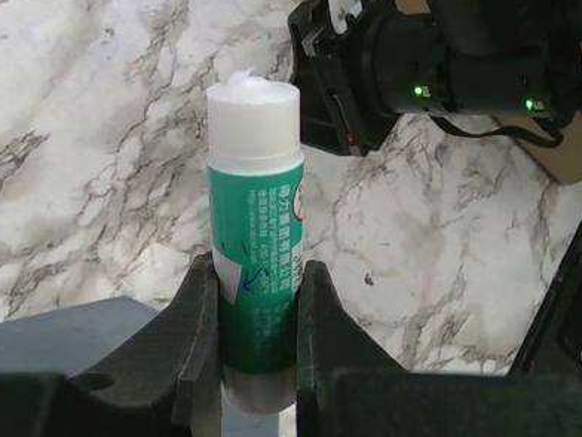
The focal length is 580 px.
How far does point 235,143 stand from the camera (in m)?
0.11

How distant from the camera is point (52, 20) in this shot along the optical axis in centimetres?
42.6

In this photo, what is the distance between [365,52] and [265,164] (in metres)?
0.24

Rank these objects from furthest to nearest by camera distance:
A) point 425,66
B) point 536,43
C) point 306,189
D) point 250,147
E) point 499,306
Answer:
point 499,306
point 306,189
point 425,66
point 536,43
point 250,147

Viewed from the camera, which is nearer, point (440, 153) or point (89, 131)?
point (89, 131)

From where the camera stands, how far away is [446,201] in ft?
1.72

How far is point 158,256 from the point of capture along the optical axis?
1.297 ft

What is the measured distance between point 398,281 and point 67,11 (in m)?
0.33

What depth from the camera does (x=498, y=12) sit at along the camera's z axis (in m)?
0.24

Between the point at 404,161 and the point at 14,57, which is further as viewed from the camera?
the point at 404,161

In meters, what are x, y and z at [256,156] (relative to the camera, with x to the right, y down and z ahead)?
(-0.006, -0.012, 0.108)

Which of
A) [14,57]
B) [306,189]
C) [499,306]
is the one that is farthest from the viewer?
[499,306]

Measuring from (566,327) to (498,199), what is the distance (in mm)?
129

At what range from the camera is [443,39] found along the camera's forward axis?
0.993 ft

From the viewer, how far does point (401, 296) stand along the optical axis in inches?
18.31

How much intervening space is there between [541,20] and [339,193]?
247mm

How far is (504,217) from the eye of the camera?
546 millimetres

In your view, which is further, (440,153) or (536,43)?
(440,153)

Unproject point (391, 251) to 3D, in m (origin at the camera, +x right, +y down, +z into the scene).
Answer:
(0.082, 0.027, 0.477)

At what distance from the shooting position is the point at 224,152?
0.360ft

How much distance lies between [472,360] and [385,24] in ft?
0.93

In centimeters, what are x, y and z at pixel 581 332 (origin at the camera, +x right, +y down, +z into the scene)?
(26.2, 10.2, 52.3)

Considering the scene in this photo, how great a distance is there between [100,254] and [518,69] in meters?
0.27
